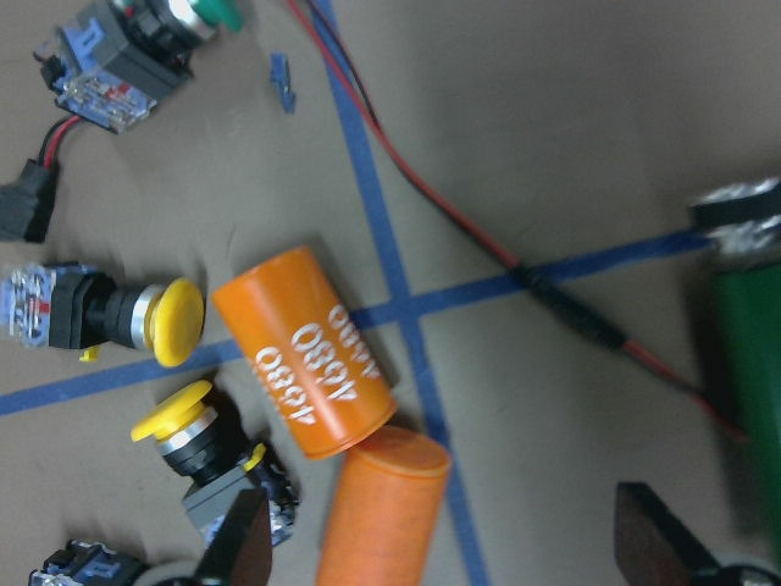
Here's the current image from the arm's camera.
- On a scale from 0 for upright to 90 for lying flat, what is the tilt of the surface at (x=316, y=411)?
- 85°
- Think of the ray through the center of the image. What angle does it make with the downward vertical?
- 6°
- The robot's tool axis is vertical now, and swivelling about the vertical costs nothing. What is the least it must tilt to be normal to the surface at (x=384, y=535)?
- 2°
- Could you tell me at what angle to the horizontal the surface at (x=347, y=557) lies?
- 25°
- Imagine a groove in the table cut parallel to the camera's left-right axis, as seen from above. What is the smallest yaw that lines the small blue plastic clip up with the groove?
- 78°
